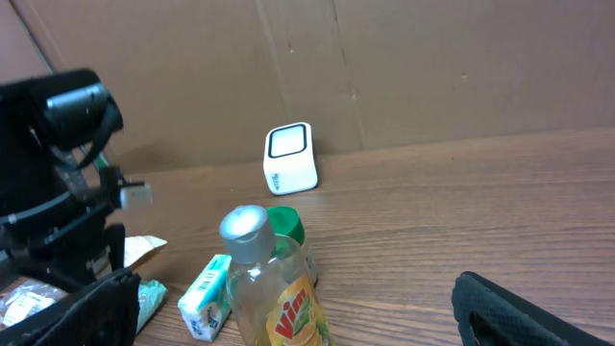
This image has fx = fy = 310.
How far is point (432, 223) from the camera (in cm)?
38.4
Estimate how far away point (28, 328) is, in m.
0.060
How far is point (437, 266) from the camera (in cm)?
32.3
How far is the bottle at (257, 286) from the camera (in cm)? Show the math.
Real size ≈ 5.3 cm
Edge pixels: (228, 297), (306, 269)
Size in pixels = √((306 − 228)² + (297 − 269)²) = 83 px
Distance from the camera = focal length × real size / size in pixels = 310 × 5.3 / 83 = 19.8 cm
